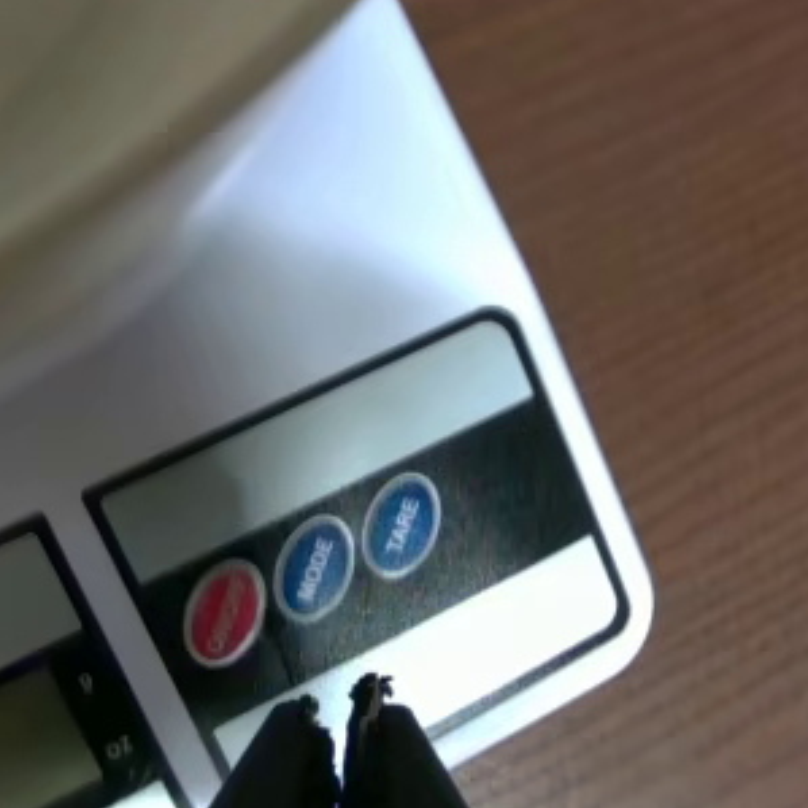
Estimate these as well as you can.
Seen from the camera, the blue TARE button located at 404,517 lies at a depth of 13 cm.
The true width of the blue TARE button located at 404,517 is 1 cm.
